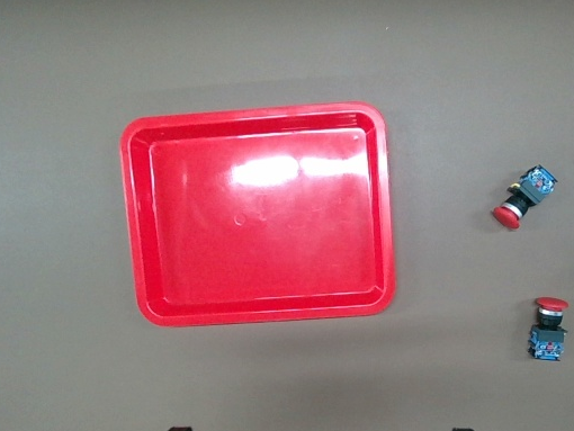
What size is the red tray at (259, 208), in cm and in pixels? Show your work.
Physical size ≈ 32.8 cm
Opposite edges: (129, 223), (388, 206)
Size in the image = √((388 − 129)² + (223 − 206)²) = 260 px
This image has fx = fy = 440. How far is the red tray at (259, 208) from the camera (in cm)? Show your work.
Distance = focal length × physical size ÷ size in the image = 440 × 32.8 ÷ 260 = 55.5 cm
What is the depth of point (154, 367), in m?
0.59
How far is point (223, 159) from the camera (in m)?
0.56
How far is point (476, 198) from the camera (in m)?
0.57
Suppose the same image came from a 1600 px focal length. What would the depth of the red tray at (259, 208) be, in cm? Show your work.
Distance = focal length × physical size ÷ size in the image = 1600 × 32.8 ÷ 260 = 201.8 cm
